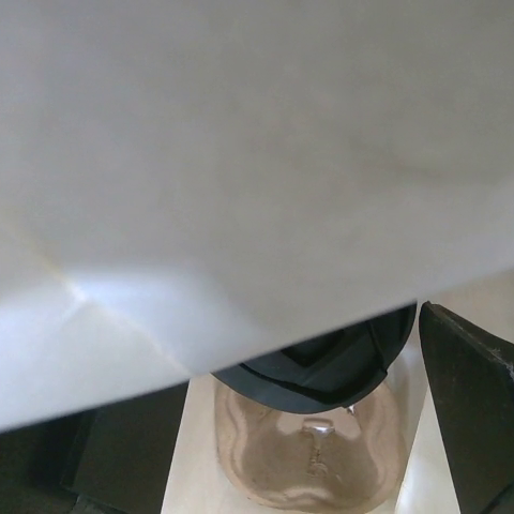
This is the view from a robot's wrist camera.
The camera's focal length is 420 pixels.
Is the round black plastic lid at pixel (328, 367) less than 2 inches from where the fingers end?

Yes

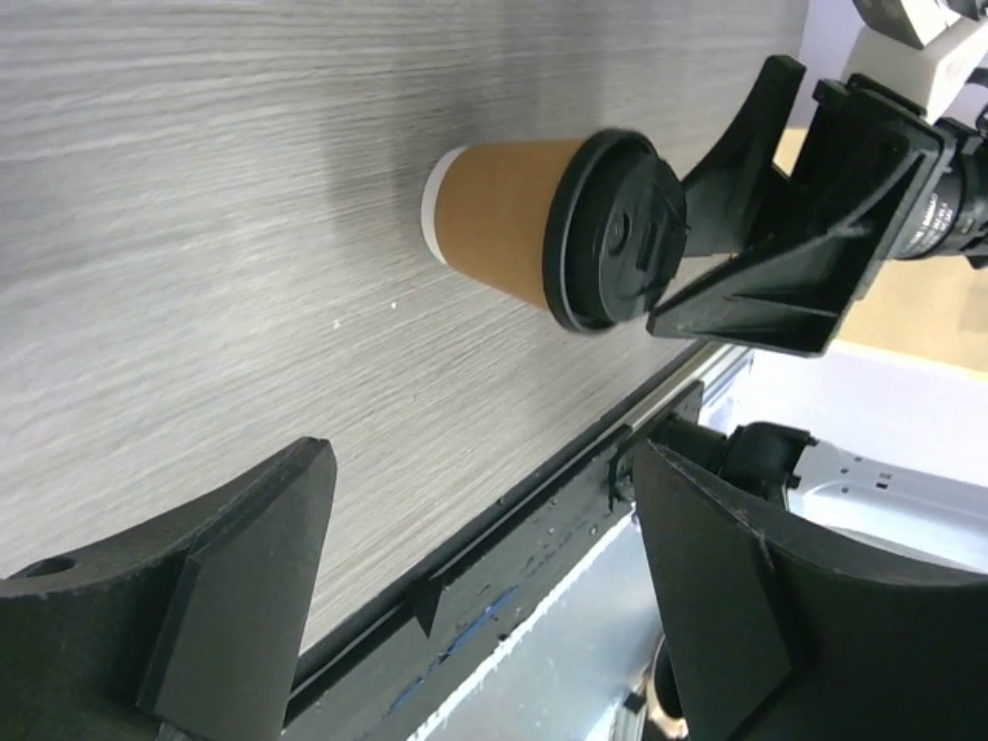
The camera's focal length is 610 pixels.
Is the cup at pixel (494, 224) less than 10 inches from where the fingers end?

Yes

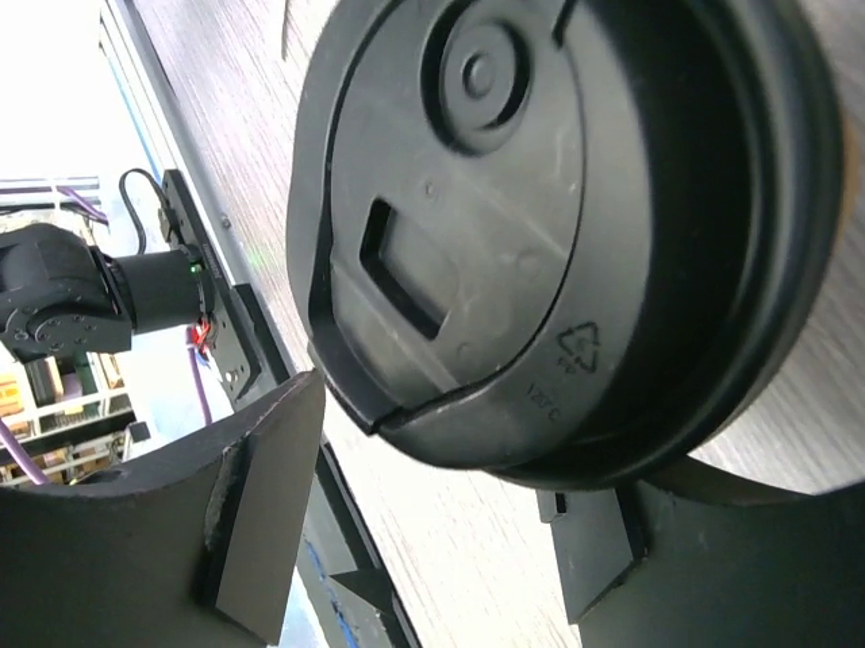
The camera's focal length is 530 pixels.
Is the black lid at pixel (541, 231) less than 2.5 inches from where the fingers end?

No

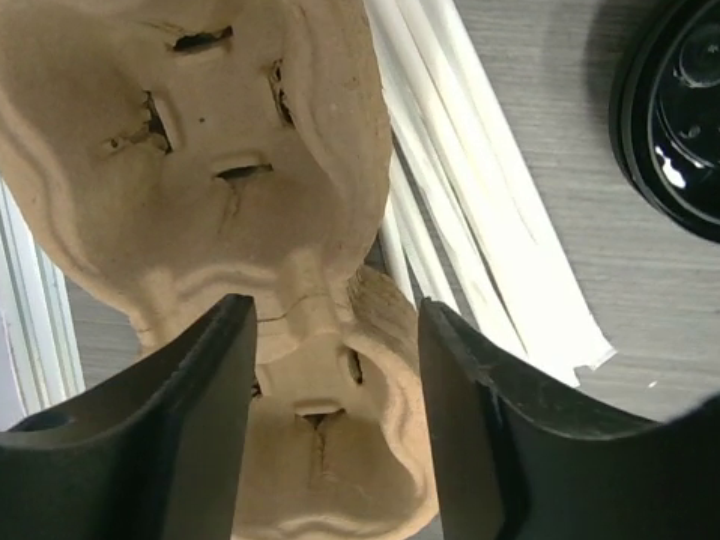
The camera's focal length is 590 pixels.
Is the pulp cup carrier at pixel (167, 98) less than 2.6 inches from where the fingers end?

No

